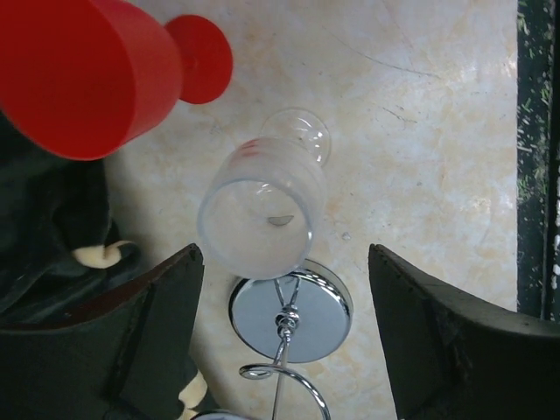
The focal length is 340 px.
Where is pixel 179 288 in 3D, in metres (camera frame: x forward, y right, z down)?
(0.117, -0.036, 0.027)

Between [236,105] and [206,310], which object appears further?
[206,310]

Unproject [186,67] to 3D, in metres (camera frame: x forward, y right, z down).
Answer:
(0.313, -0.090, -0.132)

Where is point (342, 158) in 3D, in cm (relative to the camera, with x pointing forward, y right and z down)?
(32.9, 5.6, -5.0)

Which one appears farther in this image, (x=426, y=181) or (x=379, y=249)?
(x=426, y=181)

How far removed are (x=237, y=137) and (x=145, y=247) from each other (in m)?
0.18

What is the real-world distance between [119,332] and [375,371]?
0.43 meters

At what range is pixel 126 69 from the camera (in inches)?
6.22

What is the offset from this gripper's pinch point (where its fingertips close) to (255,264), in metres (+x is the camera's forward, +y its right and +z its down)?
(0.036, -0.016, 0.010)

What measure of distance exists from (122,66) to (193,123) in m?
0.18

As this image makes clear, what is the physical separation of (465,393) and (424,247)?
305 mm

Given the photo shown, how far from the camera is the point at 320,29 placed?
0.939 ft

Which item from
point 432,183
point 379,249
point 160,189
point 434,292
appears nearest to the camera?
point 434,292

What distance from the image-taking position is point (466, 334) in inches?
2.66

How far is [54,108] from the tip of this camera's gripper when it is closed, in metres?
0.14

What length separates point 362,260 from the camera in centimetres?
37.2

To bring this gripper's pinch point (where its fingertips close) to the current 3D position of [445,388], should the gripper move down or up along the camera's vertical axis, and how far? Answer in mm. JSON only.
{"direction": "down", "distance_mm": 22}

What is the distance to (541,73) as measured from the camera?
0.28 m

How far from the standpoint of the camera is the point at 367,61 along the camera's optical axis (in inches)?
11.47

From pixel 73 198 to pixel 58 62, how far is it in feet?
0.51

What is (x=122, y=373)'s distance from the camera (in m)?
0.08

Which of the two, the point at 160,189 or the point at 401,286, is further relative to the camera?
the point at 160,189

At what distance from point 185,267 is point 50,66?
0.13 metres

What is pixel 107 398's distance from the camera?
0.07m

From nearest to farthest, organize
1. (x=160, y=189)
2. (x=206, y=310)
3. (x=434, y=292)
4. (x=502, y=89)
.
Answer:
(x=434, y=292), (x=502, y=89), (x=160, y=189), (x=206, y=310)

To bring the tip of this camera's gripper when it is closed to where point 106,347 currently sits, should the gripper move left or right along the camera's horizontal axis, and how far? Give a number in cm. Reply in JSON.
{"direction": "left", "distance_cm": 3.8}

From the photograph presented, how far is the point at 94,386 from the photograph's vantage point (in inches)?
2.63
